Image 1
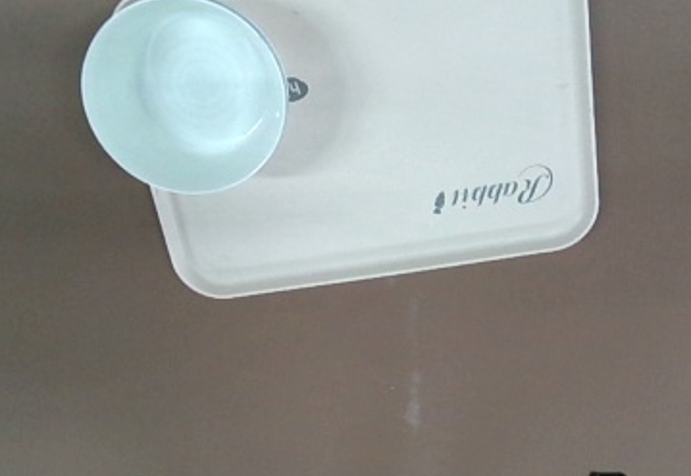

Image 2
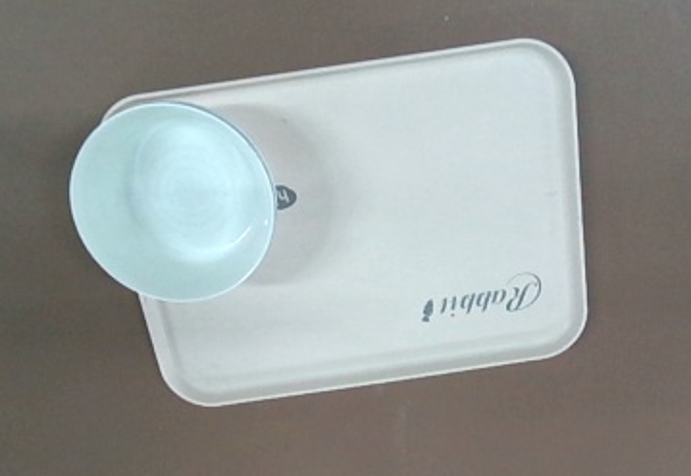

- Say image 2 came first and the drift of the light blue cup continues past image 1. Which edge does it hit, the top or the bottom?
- The top
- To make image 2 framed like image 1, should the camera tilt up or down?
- Down
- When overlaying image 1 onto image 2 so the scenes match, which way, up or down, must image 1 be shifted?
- Down
